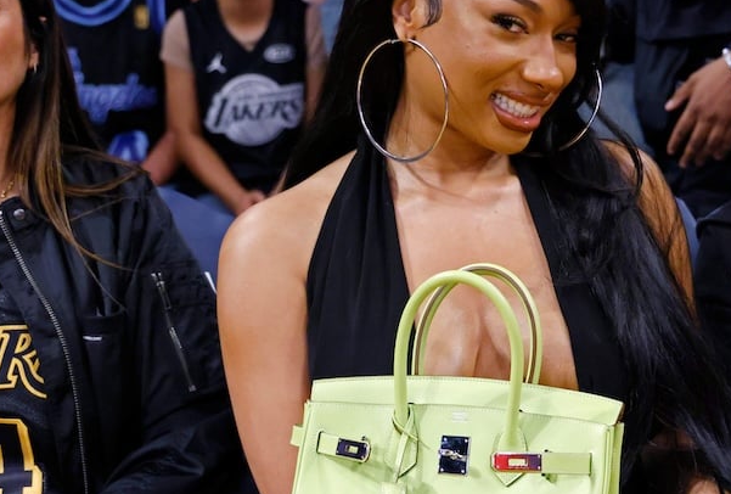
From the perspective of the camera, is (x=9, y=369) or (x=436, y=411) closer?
(x=436, y=411)

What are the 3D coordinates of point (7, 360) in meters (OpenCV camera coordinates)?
(-0.56, 0.18, 2.60)

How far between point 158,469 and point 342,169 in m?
0.55

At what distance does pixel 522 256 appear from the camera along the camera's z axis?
2.39 metres

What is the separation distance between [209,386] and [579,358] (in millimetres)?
658

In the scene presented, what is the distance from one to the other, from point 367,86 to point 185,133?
6.44 ft

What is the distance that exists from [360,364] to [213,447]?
0.42 metres

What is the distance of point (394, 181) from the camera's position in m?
2.48

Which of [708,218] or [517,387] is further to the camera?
[708,218]

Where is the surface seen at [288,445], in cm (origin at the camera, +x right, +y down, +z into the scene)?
(-11, 28, 230)

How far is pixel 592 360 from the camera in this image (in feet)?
7.49

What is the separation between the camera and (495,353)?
7.54 ft

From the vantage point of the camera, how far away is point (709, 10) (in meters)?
3.51

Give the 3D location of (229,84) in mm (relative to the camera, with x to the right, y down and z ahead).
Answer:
(-361, -433, 4378)

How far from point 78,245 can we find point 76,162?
0.20m

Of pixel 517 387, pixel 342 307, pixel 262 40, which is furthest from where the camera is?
pixel 262 40

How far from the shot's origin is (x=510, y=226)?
2.42m

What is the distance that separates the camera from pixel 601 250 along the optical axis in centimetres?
237

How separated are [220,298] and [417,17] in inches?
19.6

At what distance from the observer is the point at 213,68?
440 cm

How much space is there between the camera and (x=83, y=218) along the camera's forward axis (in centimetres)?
269

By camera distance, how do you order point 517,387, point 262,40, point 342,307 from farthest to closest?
point 262,40 → point 342,307 → point 517,387

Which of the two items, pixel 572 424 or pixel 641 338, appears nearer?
pixel 572 424
